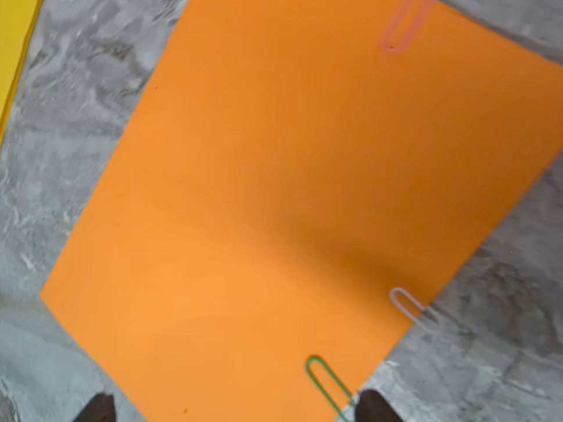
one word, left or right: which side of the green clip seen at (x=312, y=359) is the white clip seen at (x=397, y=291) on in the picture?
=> right
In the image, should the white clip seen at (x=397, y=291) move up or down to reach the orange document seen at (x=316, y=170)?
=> up
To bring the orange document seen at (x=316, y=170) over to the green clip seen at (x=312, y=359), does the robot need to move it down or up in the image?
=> down
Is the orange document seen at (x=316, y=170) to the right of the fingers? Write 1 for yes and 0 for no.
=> 1
